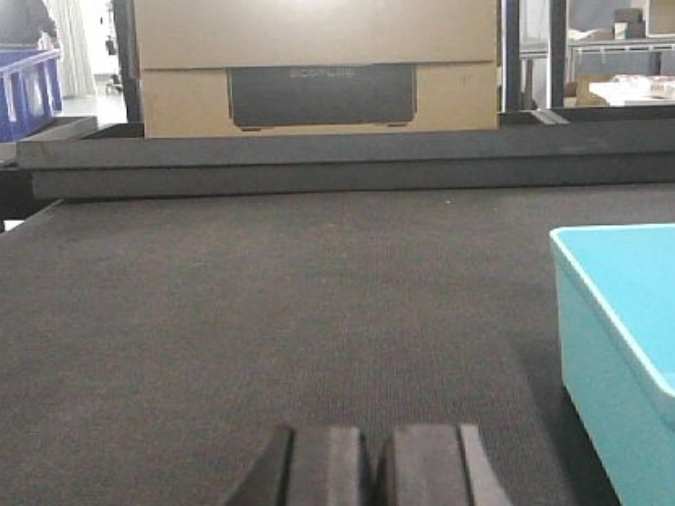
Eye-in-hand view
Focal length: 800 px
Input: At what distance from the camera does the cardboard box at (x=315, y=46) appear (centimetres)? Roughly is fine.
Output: 103 centimetres
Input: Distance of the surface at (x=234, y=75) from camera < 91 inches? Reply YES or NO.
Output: YES
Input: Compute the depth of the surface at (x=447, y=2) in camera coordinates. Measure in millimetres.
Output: 1010 millimetres
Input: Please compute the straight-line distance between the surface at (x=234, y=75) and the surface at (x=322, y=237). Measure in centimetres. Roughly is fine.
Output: 30 centimetres
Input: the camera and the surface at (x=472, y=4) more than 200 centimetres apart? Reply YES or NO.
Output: NO
